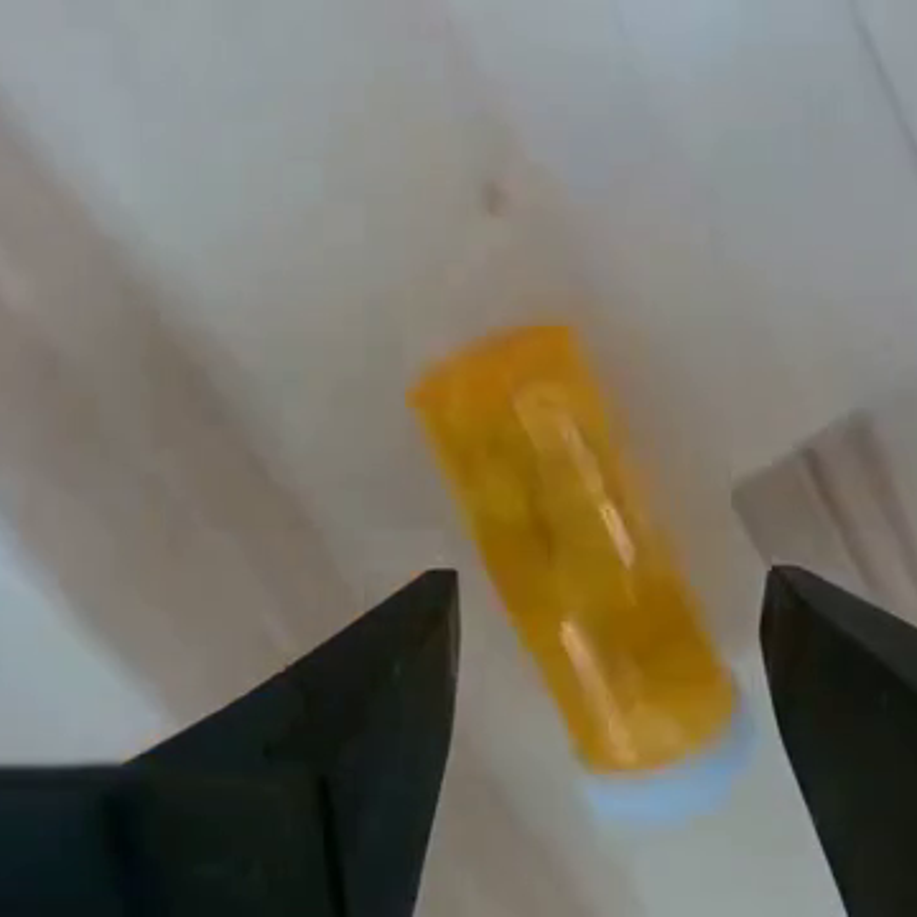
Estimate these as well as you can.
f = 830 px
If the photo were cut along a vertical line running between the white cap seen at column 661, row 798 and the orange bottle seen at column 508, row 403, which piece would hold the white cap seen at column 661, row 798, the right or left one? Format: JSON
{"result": "right"}
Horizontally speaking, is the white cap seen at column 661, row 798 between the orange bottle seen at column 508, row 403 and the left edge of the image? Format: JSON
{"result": "no"}
